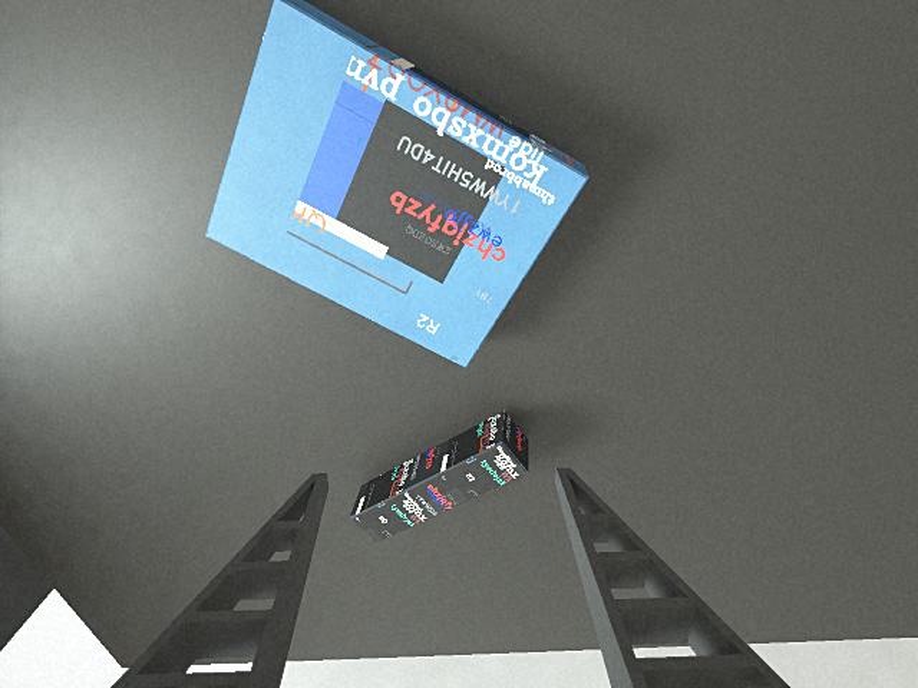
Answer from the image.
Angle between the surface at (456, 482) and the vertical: 90 deg
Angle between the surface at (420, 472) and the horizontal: 90 deg
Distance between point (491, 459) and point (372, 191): 140 millimetres
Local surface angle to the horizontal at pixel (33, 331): 0 deg
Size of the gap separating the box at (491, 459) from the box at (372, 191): 43 millimetres
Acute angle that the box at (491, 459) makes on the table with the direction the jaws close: 37 deg
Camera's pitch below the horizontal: 60 deg
